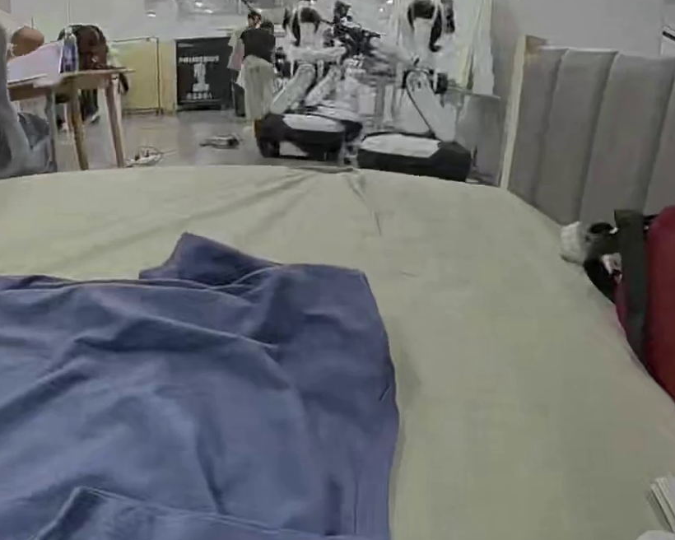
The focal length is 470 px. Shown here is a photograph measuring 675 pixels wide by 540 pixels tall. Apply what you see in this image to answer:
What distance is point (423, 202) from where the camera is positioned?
0.853m

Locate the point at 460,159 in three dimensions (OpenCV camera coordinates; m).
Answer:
(0.772, -0.711, 2.900)

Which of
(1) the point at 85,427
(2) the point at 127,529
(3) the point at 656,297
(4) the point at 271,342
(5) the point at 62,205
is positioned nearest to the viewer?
(2) the point at 127,529

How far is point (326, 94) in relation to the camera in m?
3.825

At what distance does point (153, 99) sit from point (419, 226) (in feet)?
24.190

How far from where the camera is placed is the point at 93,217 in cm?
65.2

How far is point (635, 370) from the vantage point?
410mm

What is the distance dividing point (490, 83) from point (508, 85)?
31.3 cm

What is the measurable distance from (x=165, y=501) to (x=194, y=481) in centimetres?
2.0

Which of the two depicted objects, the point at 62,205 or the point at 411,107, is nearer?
the point at 62,205

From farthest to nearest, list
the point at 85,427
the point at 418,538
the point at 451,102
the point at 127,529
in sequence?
the point at 451,102 → the point at 85,427 → the point at 418,538 → the point at 127,529

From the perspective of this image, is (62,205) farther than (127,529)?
Yes

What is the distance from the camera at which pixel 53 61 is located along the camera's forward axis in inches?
65.49

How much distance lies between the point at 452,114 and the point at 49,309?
3.010 meters

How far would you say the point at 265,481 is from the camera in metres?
0.230

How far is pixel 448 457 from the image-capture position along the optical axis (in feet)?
0.903

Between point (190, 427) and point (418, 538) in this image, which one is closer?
point (418, 538)

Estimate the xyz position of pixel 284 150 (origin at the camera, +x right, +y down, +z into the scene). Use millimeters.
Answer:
(-391, -965, 3711)

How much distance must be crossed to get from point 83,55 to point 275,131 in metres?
1.937

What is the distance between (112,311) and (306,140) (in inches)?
137.76

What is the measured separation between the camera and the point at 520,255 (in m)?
0.655

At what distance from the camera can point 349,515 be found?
220mm

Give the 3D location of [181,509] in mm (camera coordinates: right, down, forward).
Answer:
(-76, 117, 201)
